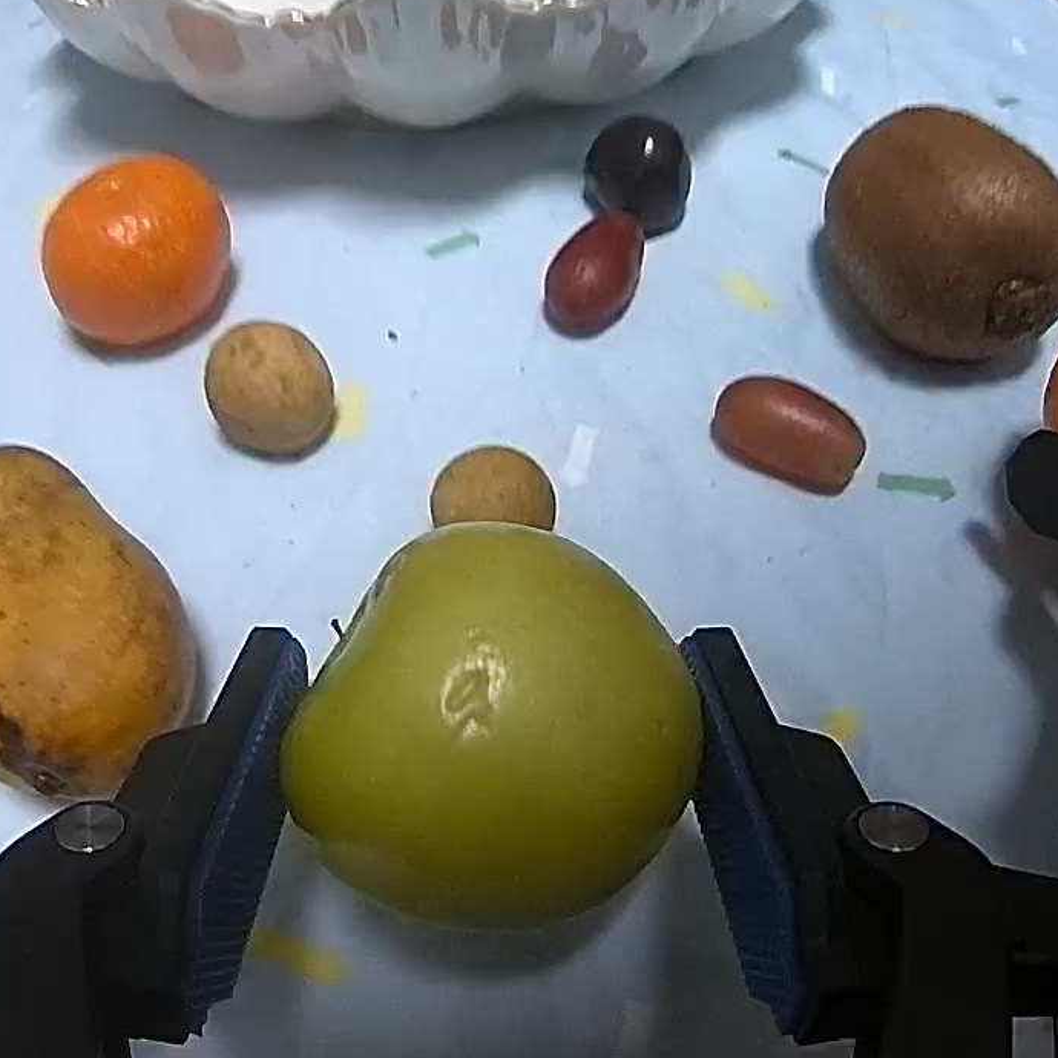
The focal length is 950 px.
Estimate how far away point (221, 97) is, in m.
0.226
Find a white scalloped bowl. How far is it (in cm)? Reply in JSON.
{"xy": [440, 59], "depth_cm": 20.6}
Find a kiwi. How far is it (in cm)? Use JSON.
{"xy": [954, 253], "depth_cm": 17.2}
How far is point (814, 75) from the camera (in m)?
0.281
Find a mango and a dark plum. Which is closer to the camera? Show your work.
Mango: at (34, 618), depth: about 12.6 cm
Dark plum: at (635, 169), depth: about 22.3 cm
Depths: 12.6 < 22.3
Closer to the camera: mango
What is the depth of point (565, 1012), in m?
0.118
